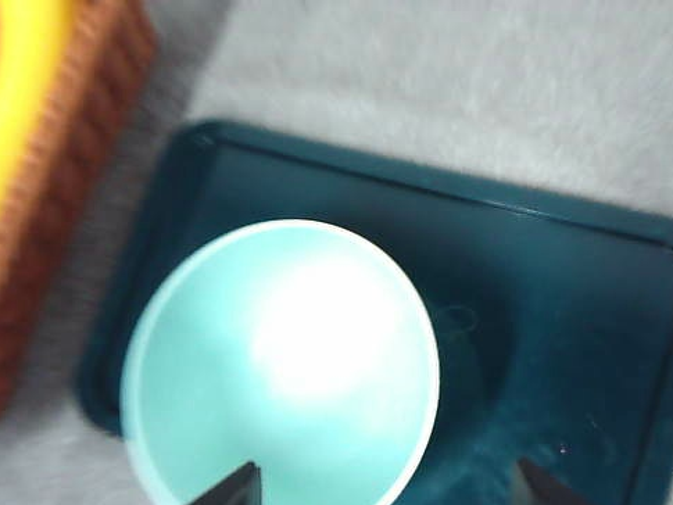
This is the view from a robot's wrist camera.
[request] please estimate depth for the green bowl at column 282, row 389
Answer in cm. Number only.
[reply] 28.3
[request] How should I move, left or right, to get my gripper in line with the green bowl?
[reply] left
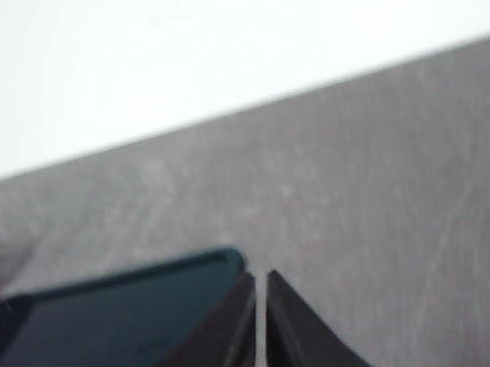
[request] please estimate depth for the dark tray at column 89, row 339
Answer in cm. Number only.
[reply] 39.5
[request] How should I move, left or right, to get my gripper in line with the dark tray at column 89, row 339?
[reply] left
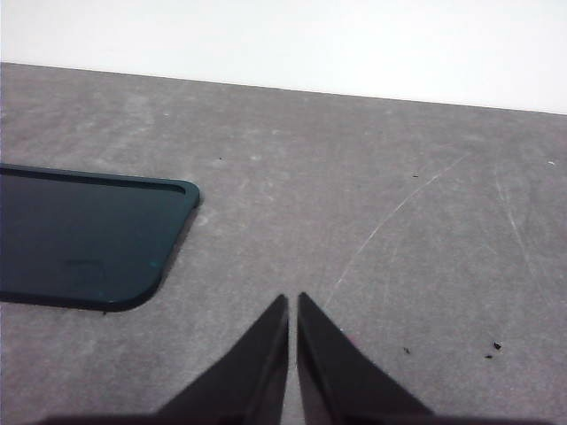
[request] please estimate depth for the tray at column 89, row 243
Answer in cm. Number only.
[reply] 30.9
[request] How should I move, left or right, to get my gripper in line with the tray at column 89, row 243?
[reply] left
